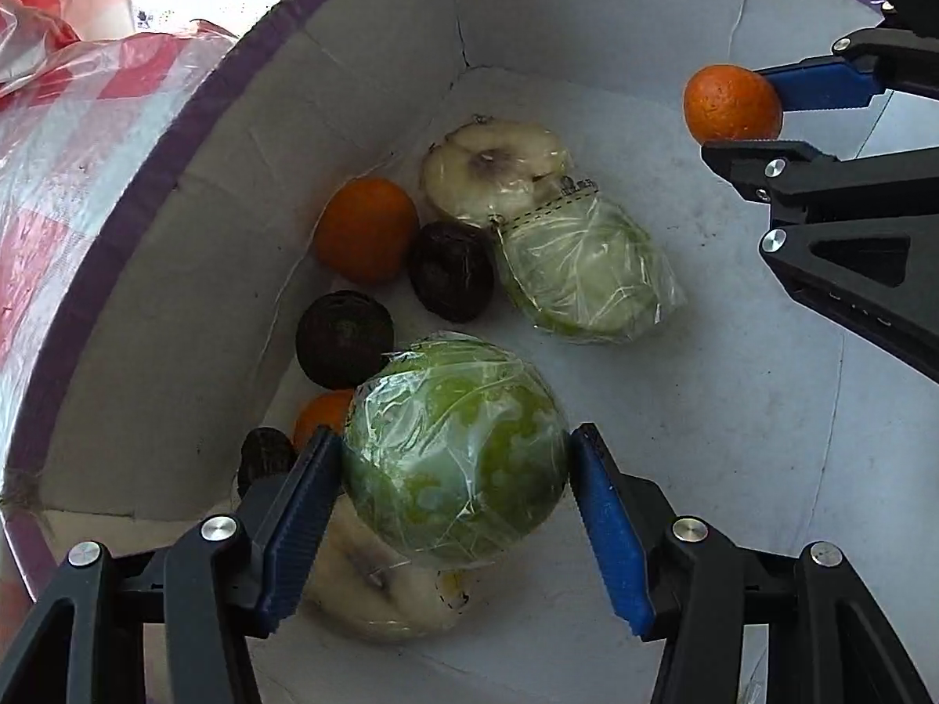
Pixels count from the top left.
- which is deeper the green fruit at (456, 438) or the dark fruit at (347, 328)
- The dark fruit, it's more distant.
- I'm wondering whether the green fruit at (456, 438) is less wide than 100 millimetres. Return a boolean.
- true
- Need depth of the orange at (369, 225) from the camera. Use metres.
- It's 0.190 metres away.
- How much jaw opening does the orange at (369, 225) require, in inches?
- 1.5 inches, roughly.
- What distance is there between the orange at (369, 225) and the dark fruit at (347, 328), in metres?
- Best guess: 0.042 metres.
